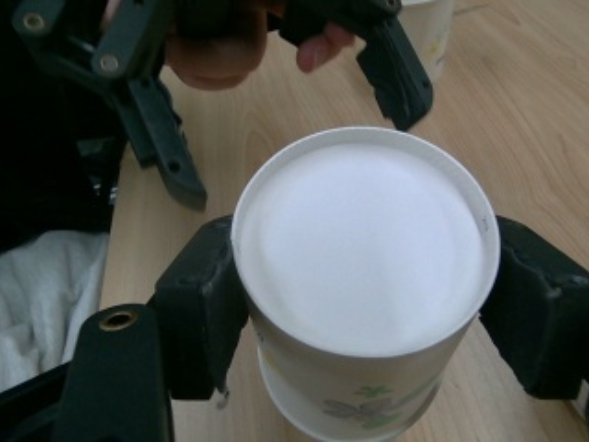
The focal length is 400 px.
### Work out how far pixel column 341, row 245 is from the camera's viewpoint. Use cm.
Approx. 8 cm.

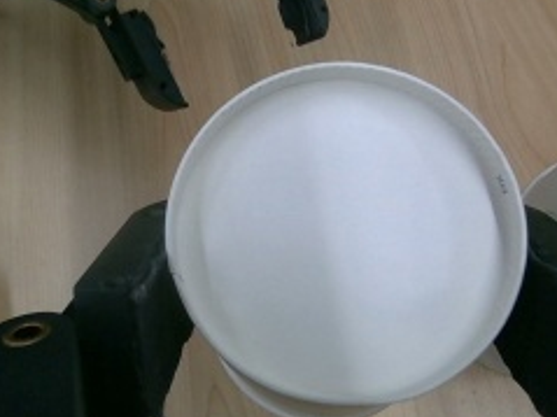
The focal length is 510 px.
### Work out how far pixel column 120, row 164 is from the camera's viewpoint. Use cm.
Approx. 33 cm.

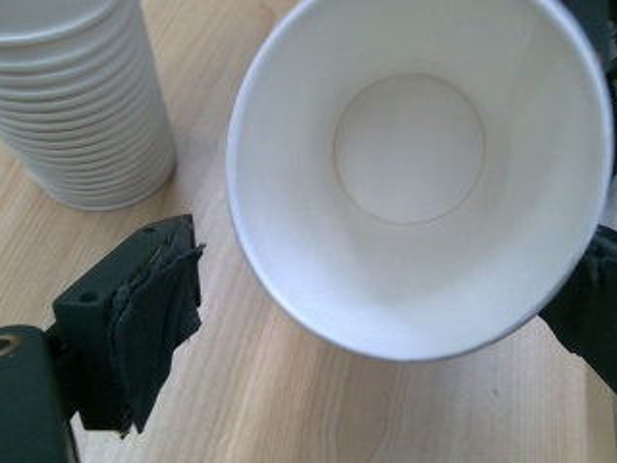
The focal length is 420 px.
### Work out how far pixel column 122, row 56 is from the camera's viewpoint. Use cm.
Approx. 16 cm.

